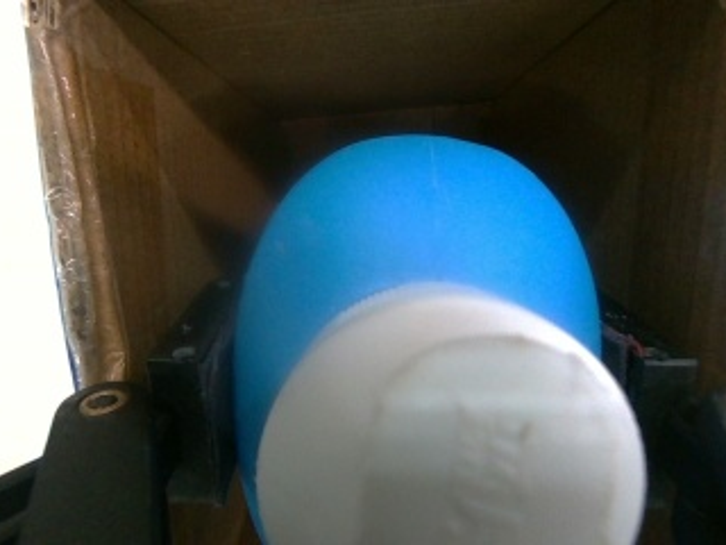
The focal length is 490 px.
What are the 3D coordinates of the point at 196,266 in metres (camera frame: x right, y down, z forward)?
(-0.033, -0.001, 0.096)

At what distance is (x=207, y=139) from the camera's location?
0.343ft

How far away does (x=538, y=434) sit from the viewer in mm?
50

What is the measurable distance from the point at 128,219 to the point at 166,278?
1.1cm

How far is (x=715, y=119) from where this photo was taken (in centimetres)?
7.4

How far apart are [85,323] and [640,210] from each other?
9.0 cm

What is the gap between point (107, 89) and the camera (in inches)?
2.96

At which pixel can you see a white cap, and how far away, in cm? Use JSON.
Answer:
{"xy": [457, 434], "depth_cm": 5.0}

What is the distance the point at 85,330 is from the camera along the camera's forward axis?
6.7 cm

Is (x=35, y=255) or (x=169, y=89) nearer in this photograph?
(x=169, y=89)

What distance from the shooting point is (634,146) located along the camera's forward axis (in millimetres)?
97

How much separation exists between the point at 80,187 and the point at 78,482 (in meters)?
0.040

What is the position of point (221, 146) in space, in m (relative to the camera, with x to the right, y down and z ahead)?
(-0.034, -0.030, 0.115)

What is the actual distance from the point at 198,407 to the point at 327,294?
0.024 metres

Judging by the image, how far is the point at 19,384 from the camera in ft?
0.854

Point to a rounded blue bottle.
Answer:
(423,253)

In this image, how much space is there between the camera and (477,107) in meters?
0.203

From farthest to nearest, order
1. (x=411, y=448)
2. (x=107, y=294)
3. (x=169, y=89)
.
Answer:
(x=169, y=89), (x=107, y=294), (x=411, y=448)

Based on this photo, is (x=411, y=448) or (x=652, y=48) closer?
(x=411, y=448)
